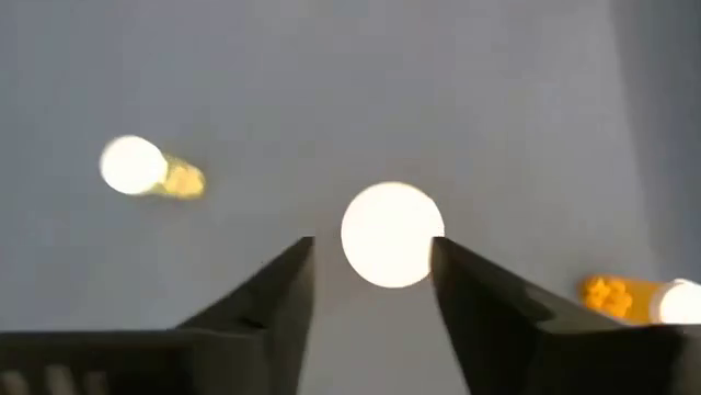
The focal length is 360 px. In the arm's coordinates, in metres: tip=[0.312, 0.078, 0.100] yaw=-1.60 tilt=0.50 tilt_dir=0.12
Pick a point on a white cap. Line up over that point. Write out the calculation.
White cap: pixel (391, 233)
Where the gripper would land: (382, 252)
Gap right in the image ≈ 0.004 m
Gap up in the image ≈ 0.008 m
Image right, in the arm's axes = (cos(yaw), sin(yaw)) = (cos(-1.60), sin(-1.60)) = (-0.029, -1.000)
Image up, in the arm's axes = (-sin(yaw), cos(yaw)) = (1.000, -0.029)
Move = gap right · image right + gap up · image up = 0.004 · (-0.029, -1.000) + 0.008 · (1.000, -0.029) = (0.008, -0.004) m
New position = tip + move = (0.312, 0.078) + (0.008, -0.004) = (0.320, 0.074) m
Length of the move = √(0.008² + (-0.004)²) = 0.009 m
Lined up before moving (within 0.02 m)? 0.009 < 0.02, so yes
